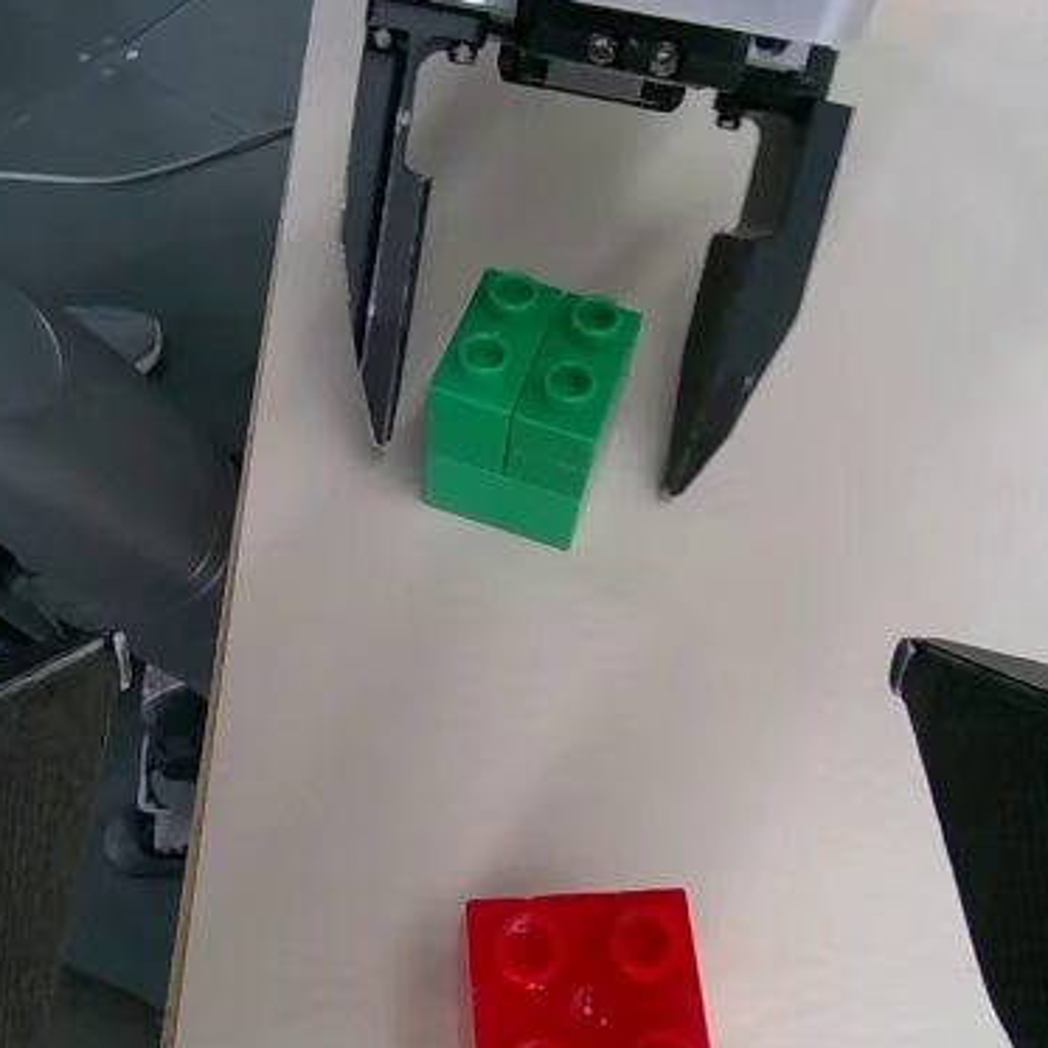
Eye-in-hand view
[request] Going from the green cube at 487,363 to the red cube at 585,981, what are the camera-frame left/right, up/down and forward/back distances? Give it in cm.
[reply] right: 1.1 centimeters, down: 9.8 centimeters and back: 6.4 centimeters
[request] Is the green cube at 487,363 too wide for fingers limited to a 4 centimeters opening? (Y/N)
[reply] N
